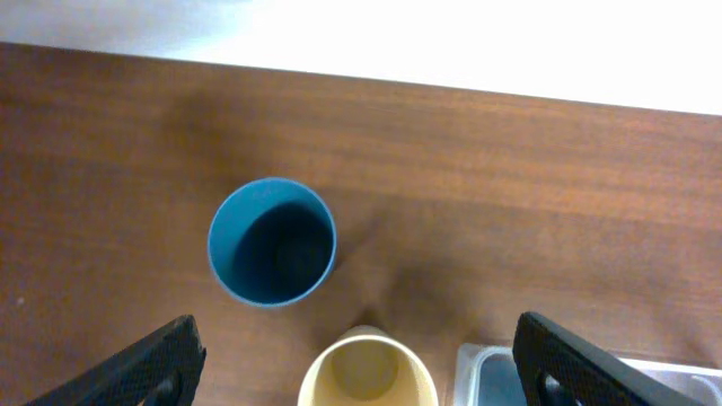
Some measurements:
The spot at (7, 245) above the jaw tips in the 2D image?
Yes.
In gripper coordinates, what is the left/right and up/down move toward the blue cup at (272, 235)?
Left by 0.094 m, down by 0.126 m.
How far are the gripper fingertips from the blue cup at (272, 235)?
Roughly 0.304 m.
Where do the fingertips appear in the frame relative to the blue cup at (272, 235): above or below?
Below.
